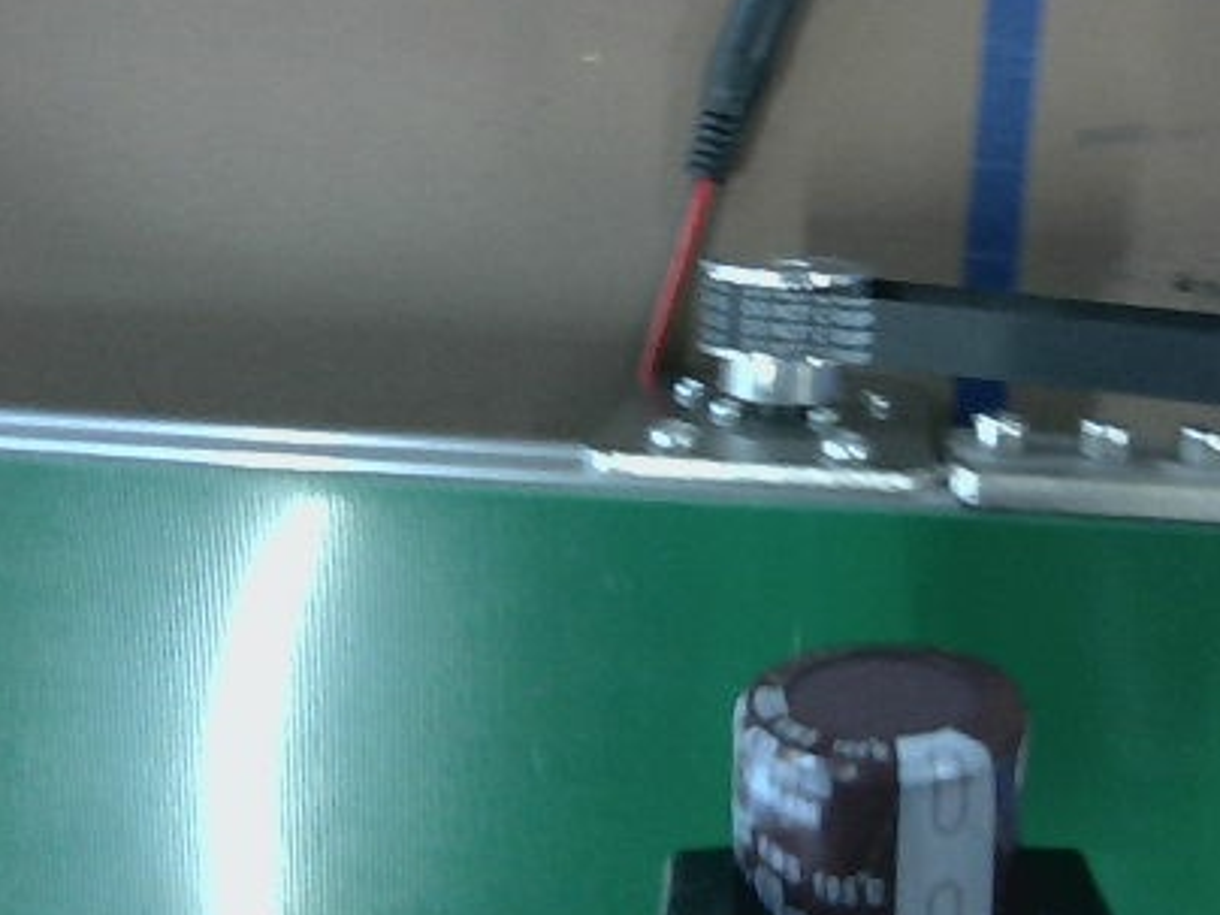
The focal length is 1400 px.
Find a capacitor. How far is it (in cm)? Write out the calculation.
Pixel: (880, 753)
Endpoints: (757, 894), (1005, 896)
Size in pixels = √((1005 − 757)² + (896 − 894)²) = 248 px
Physical size ≈ 2.4 cm
Distance from the camera = focal length × physical size ÷ size in pixels = 1400 × 2.4 ÷ 248 = 13.5 cm
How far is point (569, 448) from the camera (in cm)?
20.2
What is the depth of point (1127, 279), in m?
0.251
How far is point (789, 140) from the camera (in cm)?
24.9
